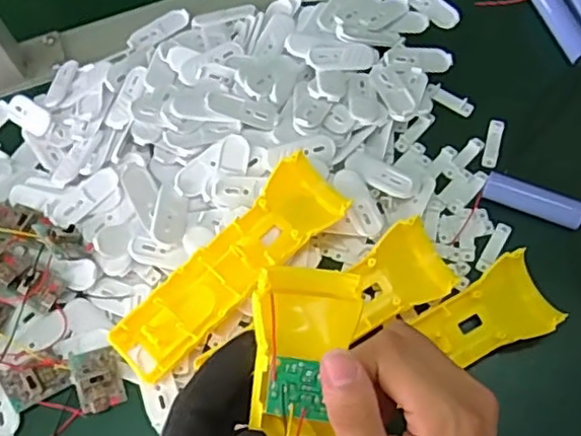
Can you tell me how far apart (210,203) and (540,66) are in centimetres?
25.2

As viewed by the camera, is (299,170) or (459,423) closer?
(459,423)

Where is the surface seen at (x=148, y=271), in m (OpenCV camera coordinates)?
(-0.089, 0.034, 0.415)

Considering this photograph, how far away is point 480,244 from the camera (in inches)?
16.35

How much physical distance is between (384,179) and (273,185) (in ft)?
0.245

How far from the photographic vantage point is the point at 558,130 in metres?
0.442

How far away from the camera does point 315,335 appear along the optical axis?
0.963 ft

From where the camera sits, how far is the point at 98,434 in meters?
0.395

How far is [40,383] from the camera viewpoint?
39.3 centimetres

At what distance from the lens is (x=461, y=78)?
461mm

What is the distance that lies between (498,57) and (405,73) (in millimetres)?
70

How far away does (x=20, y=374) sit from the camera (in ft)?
1.281

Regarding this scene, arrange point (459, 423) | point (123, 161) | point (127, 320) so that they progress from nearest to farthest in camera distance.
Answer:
point (459, 423) → point (127, 320) → point (123, 161)

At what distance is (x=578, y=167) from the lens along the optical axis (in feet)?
1.409

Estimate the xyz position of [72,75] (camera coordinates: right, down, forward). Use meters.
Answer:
(-0.153, -0.100, 0.476)

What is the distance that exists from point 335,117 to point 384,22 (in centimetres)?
9.1

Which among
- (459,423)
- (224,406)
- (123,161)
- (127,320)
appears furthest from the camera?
(123,161)

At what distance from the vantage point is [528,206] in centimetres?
41.5

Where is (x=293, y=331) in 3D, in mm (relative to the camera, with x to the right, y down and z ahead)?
(1, 51, 290)

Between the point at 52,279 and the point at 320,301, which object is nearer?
the point at 320,301

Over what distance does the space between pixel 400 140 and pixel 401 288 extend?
11.1cm

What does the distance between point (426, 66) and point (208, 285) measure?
21.9 centimetres

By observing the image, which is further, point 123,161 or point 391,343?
point 123,161
